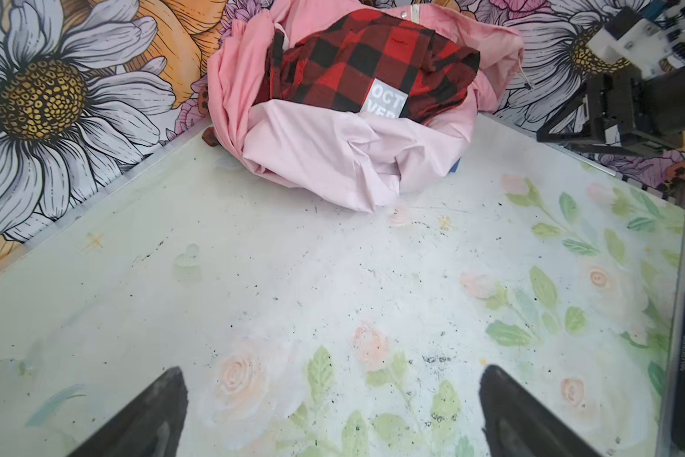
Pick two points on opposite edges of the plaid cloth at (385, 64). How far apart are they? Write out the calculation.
True span ≈ 29.9 cm
Endpoints: (268, 50), (475, 75)
Span in pixels = sqrt((475 - 268)^2 + (75 - 50)^2) = 209 px
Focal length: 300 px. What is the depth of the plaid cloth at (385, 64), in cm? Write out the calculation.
Depth = focal length * true span / span in pixels = 300 * 29.9 / 209 = 42.9 cm
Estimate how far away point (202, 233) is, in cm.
42.0
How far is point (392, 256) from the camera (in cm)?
40.7
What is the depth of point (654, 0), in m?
0.403
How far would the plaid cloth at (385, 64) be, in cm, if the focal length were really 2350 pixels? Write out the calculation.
Depth = focal length * true span / span in pixels = 2350 * 29.9 / 209 = 336.2 cm
